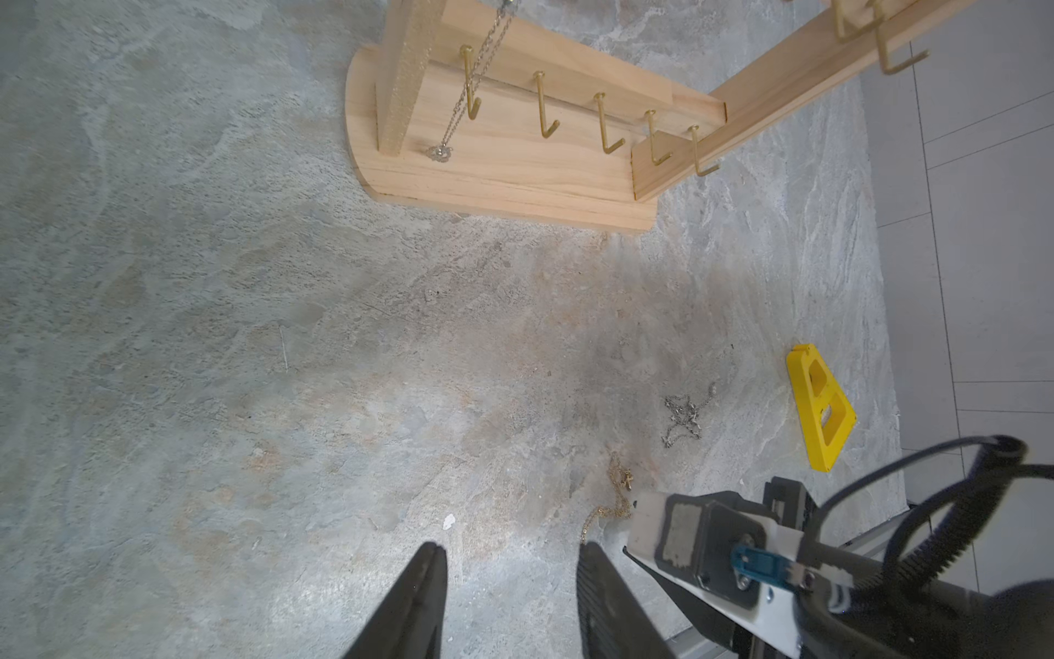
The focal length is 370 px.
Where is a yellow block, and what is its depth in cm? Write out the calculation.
Position in the image: (818, 392)
Edges: (810, 344), (837, 456)
Size in pixels = sqrt((837 - 810)^2 + (456 - 344)^2) = 115 px
Physical size ≈ 12.4 cm
Depth = focal length * physical size / size in pixels = 370 * 12.4 / 115 = 39.9 cm
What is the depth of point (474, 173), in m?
0.243
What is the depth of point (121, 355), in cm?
16.7
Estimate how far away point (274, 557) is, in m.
0.188
